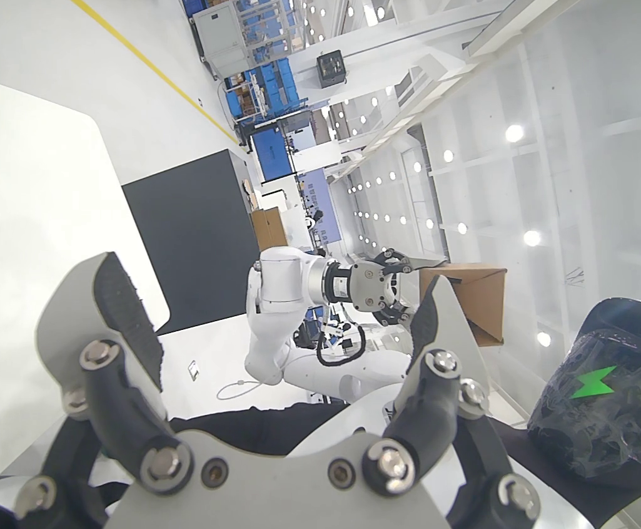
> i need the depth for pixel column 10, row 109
0.46 m
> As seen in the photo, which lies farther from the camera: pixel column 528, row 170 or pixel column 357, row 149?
Pixel column 357, row 149
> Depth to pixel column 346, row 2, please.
6.04 m
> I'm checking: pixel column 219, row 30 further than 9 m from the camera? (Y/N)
N
